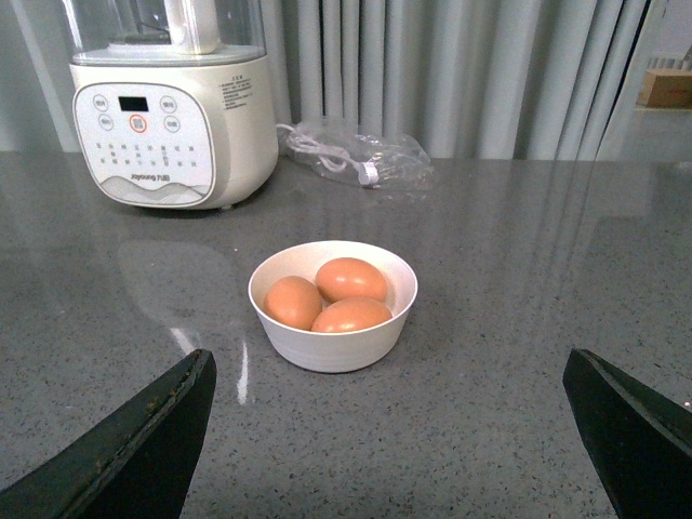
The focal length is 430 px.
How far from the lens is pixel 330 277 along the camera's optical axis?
328mm

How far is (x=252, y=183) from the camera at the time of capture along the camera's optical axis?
515 millimetres

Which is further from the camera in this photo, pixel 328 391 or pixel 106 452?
pixel 328 391

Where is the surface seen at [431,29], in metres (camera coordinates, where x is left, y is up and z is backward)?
(-0.127, 0.352, -0.639)

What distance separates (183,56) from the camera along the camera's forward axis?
427 mm

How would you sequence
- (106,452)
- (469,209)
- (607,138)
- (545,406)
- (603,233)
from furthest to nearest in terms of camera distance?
(607,138) → (469,209) → (603,233) → (545,406) → (106,452)

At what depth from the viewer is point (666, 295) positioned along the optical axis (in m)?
0.370

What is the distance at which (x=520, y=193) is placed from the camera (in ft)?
1.920

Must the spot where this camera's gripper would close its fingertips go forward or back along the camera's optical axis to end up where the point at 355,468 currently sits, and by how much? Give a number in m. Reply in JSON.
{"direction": "forward", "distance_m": 0.127}

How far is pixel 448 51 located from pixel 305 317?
0.529m

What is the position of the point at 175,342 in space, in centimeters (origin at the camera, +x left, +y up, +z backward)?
(12.6, -5.7, -31.5)

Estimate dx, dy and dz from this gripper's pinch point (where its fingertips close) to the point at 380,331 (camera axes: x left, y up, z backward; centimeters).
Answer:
(-1.3, -1.9, -16.7)

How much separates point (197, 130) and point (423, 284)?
27.2 centimetres

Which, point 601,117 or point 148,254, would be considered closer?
point 148,254

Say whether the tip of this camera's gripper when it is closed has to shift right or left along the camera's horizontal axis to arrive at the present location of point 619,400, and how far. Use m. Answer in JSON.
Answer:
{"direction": "right", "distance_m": 0.044}

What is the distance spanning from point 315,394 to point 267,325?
0.173 feet

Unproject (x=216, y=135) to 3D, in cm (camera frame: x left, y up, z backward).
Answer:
(13.5, 13.4, -44.6)

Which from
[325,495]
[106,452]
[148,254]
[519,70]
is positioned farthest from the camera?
[519,70]

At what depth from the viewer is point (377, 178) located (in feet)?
1.927

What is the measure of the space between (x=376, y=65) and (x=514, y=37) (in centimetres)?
20.3

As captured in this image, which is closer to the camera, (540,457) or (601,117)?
(540,457)

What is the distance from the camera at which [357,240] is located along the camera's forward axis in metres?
0.460

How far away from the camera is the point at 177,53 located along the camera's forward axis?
43.6 centimetres

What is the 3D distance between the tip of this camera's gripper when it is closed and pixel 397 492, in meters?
0.149

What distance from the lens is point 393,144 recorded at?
0.594 meters

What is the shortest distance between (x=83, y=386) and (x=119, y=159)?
273 mm

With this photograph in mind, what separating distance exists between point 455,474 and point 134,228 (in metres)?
0.420
